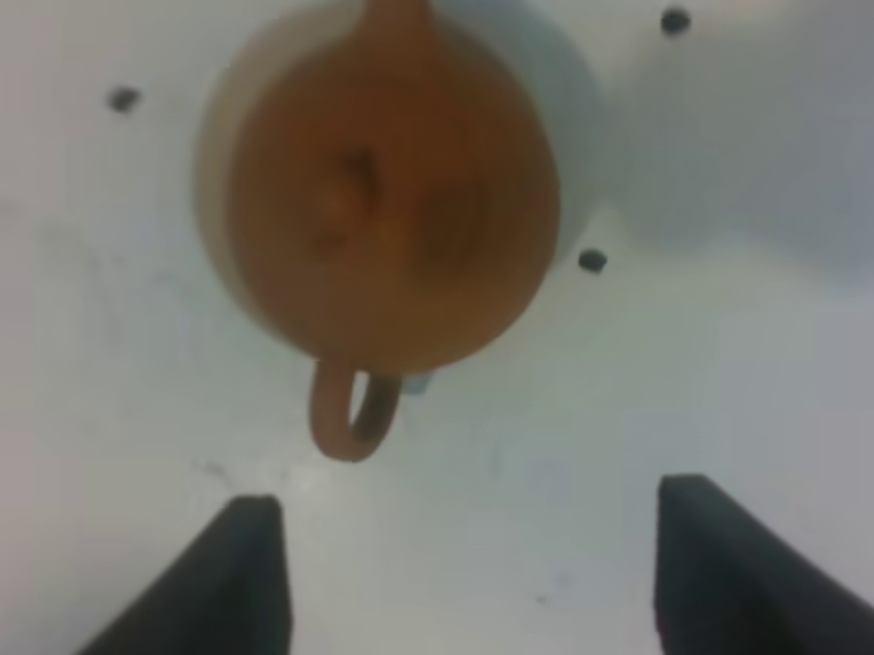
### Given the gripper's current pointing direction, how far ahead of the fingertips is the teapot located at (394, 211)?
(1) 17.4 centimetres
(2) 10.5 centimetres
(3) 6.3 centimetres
(2) 10.5 centimetres

